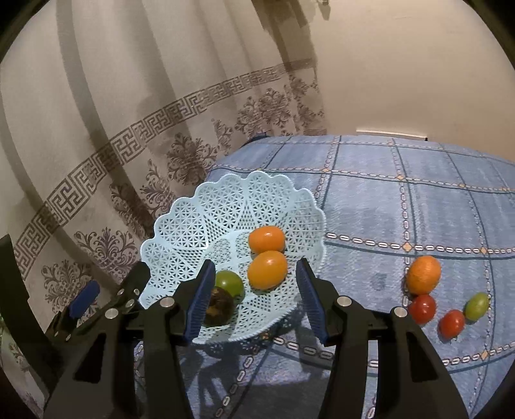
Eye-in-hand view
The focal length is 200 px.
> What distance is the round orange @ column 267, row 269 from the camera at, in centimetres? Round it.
I'd estimate 18 centimetres.
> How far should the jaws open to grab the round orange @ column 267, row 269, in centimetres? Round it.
Best guess: 4 centimetres.
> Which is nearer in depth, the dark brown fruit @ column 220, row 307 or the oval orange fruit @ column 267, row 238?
The dark brown fruit is closer.
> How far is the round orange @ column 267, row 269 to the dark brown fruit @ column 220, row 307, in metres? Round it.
About 0.06 metres.
